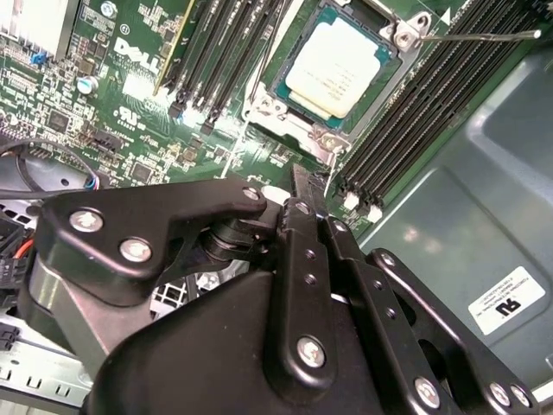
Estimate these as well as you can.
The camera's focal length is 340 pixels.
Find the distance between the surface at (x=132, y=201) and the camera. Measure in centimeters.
8.0
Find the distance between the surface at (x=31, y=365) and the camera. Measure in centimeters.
21.9
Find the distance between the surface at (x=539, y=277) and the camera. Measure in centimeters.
13.6
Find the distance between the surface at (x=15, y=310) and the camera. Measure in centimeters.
20.9
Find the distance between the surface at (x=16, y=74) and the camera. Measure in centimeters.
20.0
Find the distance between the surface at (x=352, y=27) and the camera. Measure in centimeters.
18.0
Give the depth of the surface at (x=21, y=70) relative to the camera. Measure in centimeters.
19.9
